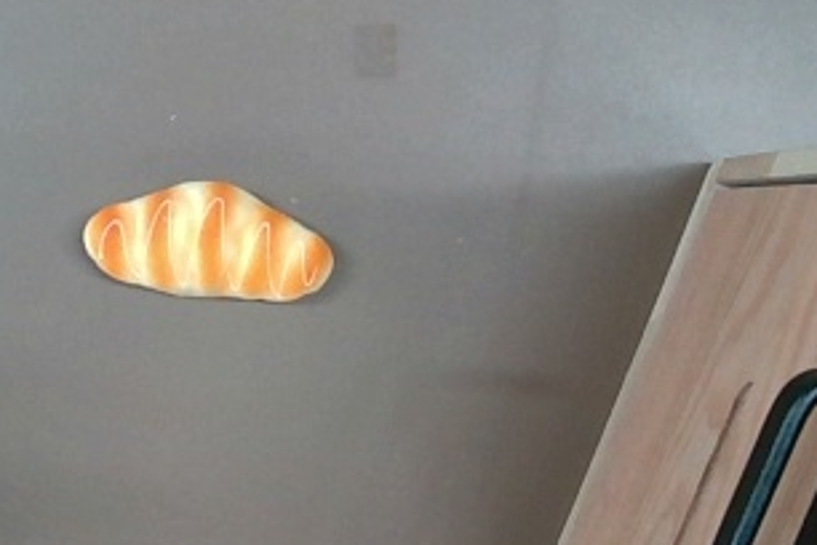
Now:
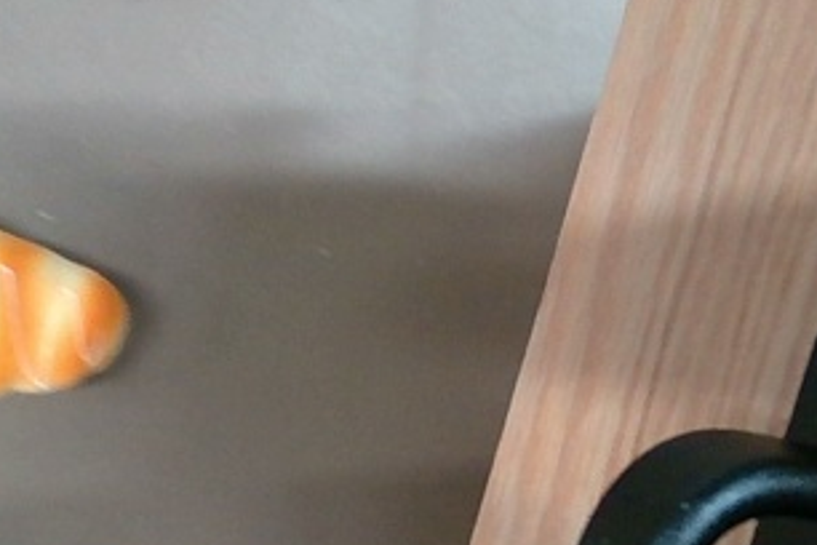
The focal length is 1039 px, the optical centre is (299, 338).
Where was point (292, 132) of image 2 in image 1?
[447, 164]
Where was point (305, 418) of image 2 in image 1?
[437, 344]
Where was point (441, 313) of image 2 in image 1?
[534, 288]
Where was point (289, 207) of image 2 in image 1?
[440, 209]
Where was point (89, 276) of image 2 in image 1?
[313, 236]
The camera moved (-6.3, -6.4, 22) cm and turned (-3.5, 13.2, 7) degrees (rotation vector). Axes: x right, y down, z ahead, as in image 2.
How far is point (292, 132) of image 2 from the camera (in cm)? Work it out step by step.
Match in image 1: (447, 164)
Lens distortion: small
Without the rotation = (447, 164) rotated by (3.5, -13.2, -7) degrees = (181, 96)
Parallax in x = 181 - 292 = -111 px
Pixels from centre = 181 - 299 = -118 px
Depth = (focal length · move right - pixels from centre · move ahead) / parallax = (1039 · (-6.3) - (-118) · 22) / (-111) = (-6545.7 - (-2596)) / (-111) = -3949.7 / (-111) = 35.6 cm
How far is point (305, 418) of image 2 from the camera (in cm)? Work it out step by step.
Match in image 1: (437, 344)
Lens distortion: small
Without the rotation = (437, 344) rotated by (3.5, -13.2, -7) degrees = (193, 278)
Parallax in y = 278 - 418 = -140 px
Pixels from centre = 278 - 338 = -60 px
Depth = (focal length · move down - pixels from centre · move ahead) / parallax = (1039 · (-6.4) - (-60) · 22) / (-140) = (-6649.6 - (-1320)) / (-140) = -5329.6 / (-140) = 38.1 cm
